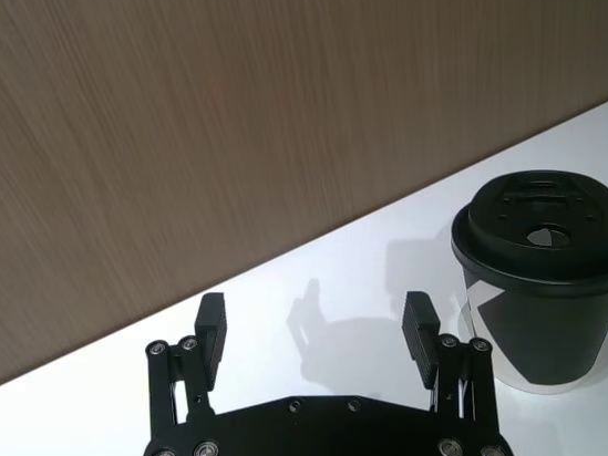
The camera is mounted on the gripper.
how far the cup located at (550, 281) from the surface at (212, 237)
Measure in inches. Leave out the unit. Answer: 10.9
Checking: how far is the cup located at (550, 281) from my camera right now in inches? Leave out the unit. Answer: 7.6
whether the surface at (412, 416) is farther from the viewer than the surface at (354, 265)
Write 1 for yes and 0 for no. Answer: 0
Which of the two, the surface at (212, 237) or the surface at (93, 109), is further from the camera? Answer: surface at (212, 237)
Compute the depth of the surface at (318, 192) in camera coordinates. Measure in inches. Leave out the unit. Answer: 16.7
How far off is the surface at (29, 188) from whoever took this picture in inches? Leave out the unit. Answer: 11.9
